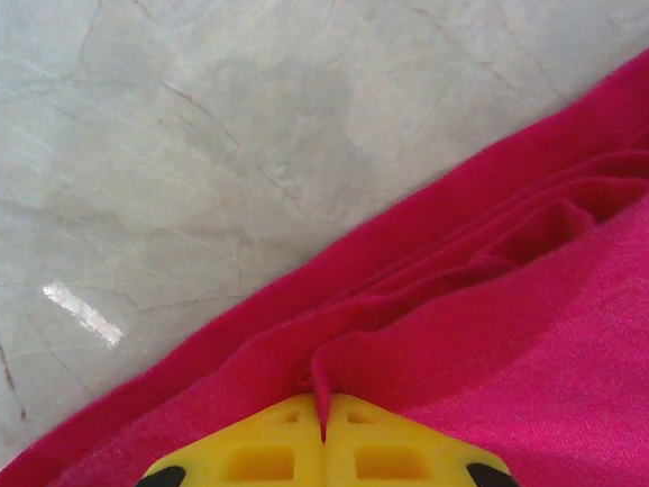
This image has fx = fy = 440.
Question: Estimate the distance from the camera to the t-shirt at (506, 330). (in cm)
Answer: 8.8

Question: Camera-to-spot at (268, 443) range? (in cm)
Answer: 7.0

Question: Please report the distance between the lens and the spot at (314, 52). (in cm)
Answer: 7.9

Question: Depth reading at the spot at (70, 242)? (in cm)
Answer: 8.2

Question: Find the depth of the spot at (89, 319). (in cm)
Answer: 8.6

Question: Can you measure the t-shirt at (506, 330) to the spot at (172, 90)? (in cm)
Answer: 7.8

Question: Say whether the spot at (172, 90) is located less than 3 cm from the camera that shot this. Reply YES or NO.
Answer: NO.

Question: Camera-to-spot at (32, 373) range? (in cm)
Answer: 8.8

